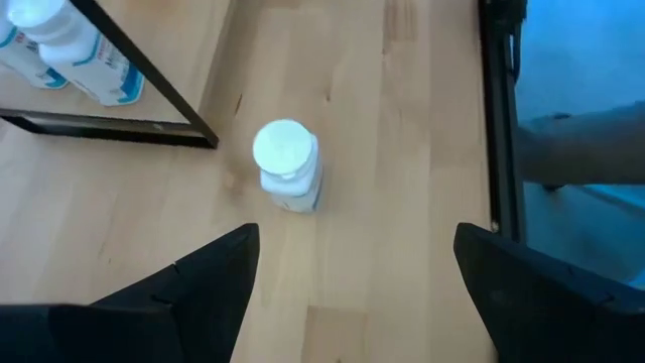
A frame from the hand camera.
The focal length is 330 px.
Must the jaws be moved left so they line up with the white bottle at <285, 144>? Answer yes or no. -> Yes
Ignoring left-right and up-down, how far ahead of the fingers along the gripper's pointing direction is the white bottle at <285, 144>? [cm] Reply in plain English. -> 11.3 centimeters from the fingertips.
